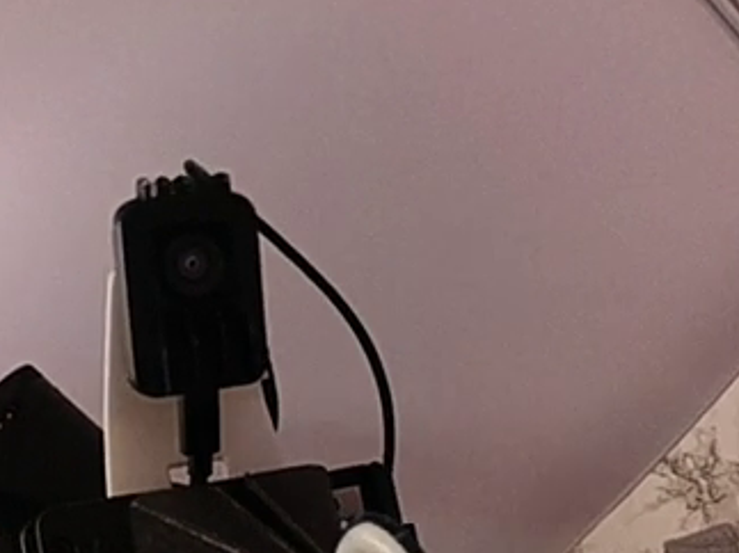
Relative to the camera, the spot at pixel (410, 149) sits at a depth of 70.3 centimeters.
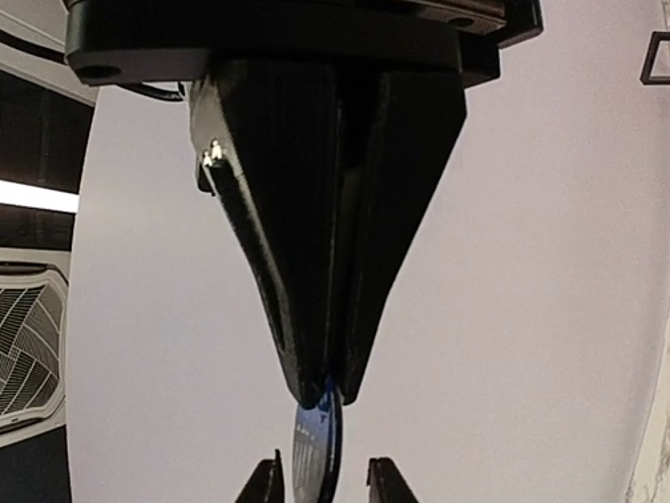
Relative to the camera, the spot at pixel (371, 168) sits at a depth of 8.0 centimeters.
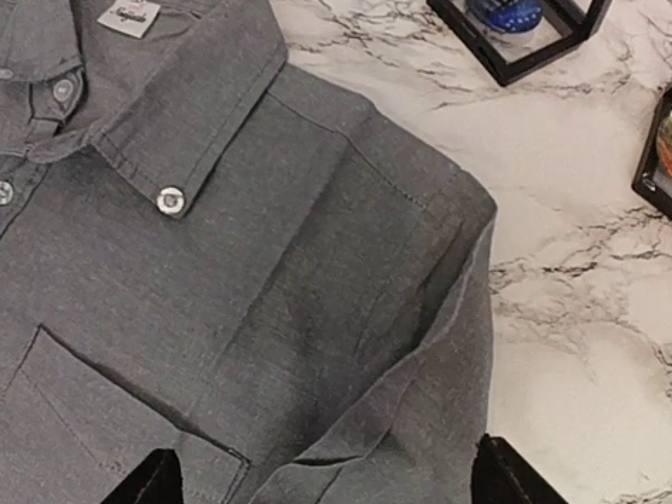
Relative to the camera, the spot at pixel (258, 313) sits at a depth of 20.0 centimeters.
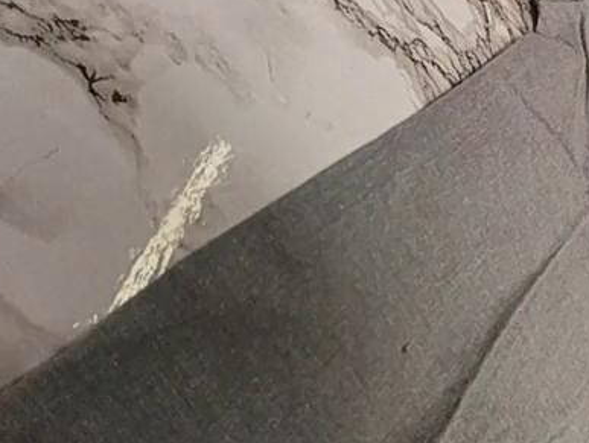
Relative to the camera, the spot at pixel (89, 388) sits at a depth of 10.1 centimeters.
